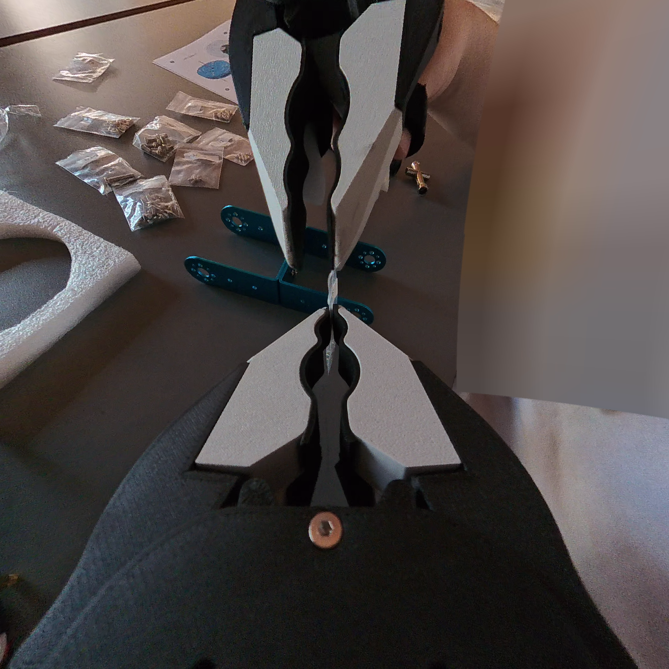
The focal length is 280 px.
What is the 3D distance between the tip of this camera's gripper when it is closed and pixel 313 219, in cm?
13.0

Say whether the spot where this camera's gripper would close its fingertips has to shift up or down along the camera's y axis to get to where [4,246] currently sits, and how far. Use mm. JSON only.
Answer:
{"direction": "up", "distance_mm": 45}

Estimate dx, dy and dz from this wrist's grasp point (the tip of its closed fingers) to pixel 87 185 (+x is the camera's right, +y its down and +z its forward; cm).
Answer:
(-20.1, -10.7, 7.7)

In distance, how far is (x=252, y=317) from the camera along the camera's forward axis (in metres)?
0.19

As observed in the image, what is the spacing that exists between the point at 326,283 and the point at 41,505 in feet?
0.63

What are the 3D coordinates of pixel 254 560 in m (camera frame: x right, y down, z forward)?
(-0.013, 0.037, 0.047)

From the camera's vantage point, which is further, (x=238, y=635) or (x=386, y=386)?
(x=386, y=386)

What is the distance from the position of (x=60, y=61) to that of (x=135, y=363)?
0.41m

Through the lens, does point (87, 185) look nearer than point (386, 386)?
No

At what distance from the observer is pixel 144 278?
194mm

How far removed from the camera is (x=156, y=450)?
0.07 m

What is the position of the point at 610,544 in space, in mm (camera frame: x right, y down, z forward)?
(124, 95, 126)

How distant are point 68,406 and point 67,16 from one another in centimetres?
56.6

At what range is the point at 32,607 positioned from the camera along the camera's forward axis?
111mm

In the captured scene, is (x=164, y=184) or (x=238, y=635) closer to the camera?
(x=238, y=635)

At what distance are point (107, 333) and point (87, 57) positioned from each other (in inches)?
15.18

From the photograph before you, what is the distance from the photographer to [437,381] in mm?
88

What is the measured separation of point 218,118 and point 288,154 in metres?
0.26

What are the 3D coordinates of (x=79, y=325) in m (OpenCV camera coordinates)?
(-0.155, -0.005, 0.171)

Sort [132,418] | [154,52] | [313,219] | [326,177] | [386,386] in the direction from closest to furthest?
[386,386]
[132,418]
[313,219]
[326,177]
[154,52]

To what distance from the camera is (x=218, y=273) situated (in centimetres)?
18.5

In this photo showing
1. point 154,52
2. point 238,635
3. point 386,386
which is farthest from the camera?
point 154,52

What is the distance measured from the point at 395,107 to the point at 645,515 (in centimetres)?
19.9

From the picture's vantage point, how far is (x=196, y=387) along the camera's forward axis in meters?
0.16

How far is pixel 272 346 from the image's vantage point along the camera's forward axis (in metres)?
0.10

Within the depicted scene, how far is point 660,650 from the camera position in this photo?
0.364 feet

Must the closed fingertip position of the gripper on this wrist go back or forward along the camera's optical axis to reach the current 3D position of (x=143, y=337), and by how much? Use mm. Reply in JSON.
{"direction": "forward", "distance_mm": 20}
